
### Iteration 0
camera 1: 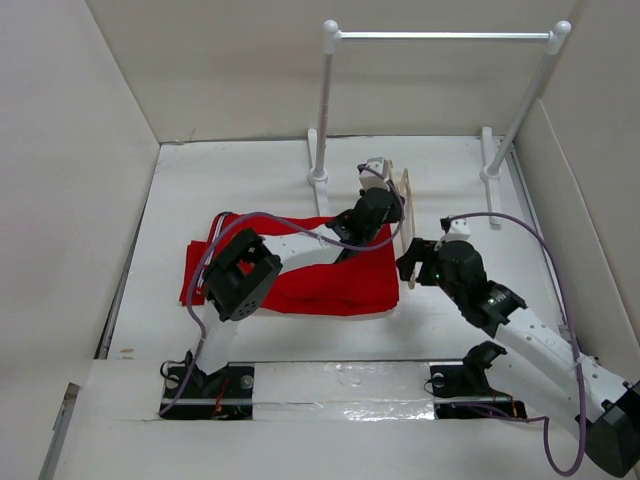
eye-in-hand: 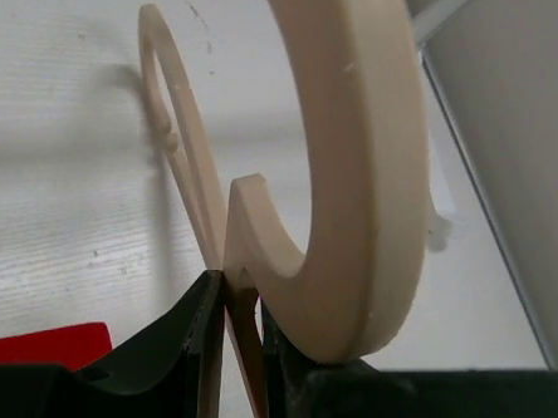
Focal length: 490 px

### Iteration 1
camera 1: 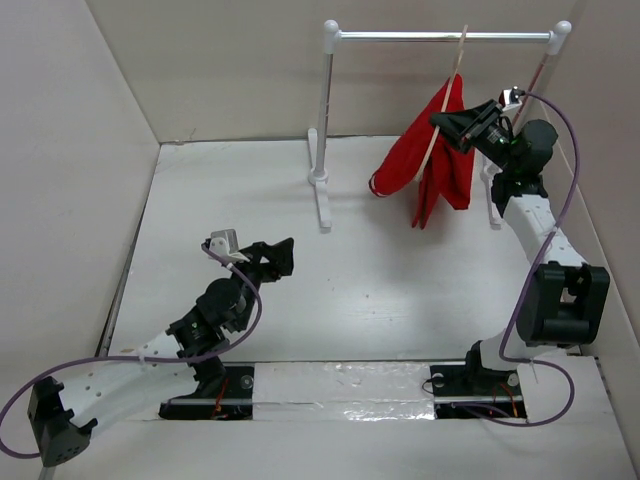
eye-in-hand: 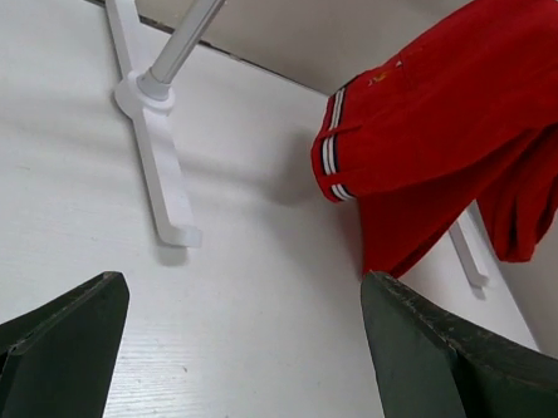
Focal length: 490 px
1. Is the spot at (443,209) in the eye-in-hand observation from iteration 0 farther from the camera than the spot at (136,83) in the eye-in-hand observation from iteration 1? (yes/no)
no
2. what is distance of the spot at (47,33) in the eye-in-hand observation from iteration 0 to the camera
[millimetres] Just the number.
297
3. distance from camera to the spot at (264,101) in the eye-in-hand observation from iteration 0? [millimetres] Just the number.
380
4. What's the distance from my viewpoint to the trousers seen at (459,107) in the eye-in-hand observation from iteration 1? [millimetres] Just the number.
440
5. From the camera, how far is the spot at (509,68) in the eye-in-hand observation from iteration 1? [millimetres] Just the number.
418
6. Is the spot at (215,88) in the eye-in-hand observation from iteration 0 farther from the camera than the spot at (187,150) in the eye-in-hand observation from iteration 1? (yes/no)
no
